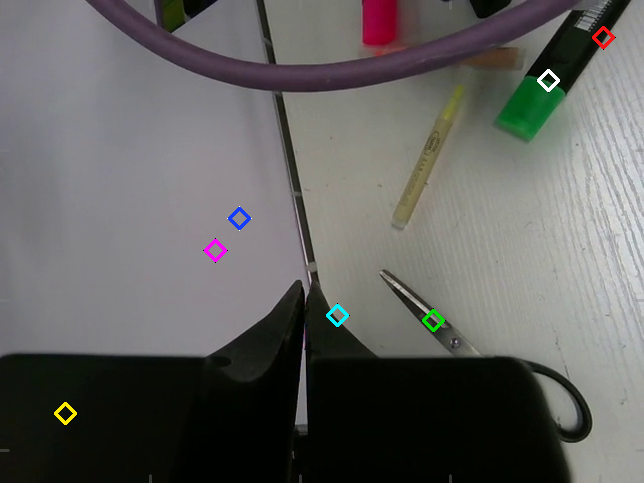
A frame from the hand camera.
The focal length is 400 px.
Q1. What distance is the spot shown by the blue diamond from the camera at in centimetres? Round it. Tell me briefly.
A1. 36 centimeters from the camera.

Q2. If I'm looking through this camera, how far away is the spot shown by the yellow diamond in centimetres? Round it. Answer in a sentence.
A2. I'd estimate 3 centimeters.

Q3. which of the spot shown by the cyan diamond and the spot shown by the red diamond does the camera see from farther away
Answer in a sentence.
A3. The spot shown by the cyan diamond is further away.

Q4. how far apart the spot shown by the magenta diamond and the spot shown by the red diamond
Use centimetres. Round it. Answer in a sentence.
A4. My estimate is 33 centimeters.

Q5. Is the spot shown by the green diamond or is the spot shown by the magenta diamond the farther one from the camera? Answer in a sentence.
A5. I think the spot shown by the magenta diamond.

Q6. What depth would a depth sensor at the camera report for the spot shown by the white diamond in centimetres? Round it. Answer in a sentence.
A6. The camera is 24 centimeters from the spot shown by the white diamond.

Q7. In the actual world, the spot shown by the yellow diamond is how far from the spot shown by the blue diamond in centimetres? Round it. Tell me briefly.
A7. 34 centimeters

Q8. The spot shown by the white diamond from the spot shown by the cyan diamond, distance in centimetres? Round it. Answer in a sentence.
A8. My estimate is 21 centimeters.

